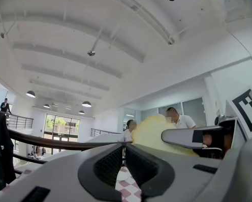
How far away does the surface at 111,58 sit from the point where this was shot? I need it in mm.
It's 2912 mm away.
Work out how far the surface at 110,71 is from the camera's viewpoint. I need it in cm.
About 358.8 cm from the camera.
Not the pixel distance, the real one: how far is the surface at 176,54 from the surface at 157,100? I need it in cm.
About 268.5 cm.
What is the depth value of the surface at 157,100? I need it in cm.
Depth: 404.1 cm.
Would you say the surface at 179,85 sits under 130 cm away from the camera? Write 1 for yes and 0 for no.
0
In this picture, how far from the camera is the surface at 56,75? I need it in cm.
The depth is 329.7 cm.
